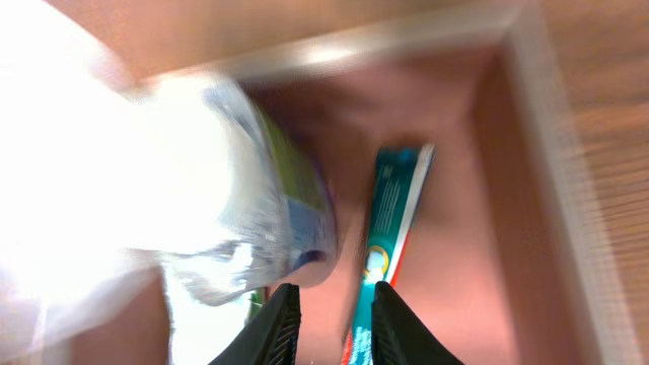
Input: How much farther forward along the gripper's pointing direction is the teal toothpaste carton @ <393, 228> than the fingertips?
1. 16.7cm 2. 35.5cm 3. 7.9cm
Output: 3
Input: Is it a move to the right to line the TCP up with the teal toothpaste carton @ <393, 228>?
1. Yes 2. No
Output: 1
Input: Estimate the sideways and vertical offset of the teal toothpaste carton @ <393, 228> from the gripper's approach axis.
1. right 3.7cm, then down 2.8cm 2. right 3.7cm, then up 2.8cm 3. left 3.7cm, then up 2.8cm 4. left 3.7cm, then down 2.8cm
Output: 1
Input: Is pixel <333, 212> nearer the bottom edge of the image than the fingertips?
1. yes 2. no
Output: 2
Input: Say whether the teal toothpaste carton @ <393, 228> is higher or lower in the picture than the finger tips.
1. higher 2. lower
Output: 1
